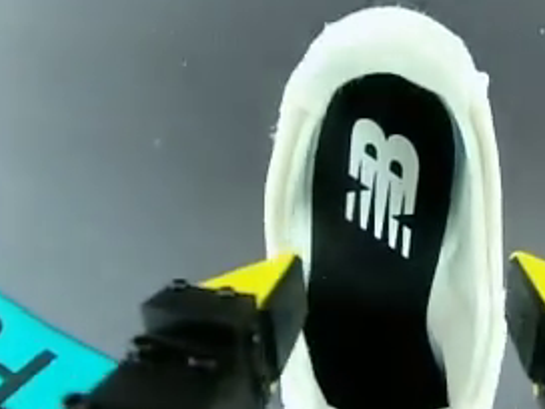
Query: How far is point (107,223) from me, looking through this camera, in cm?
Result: 27.2
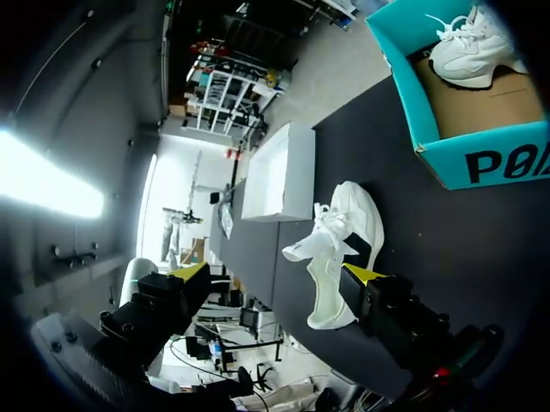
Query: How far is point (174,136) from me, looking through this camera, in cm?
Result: 423.2
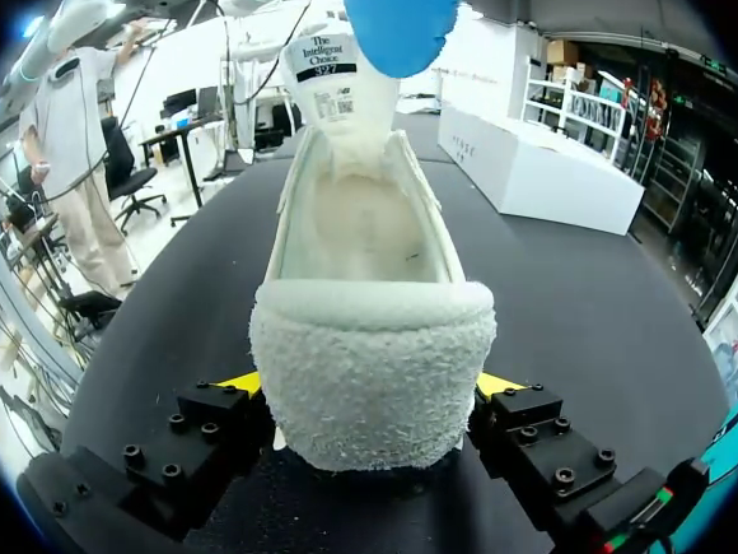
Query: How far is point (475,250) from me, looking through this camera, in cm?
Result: 24.2
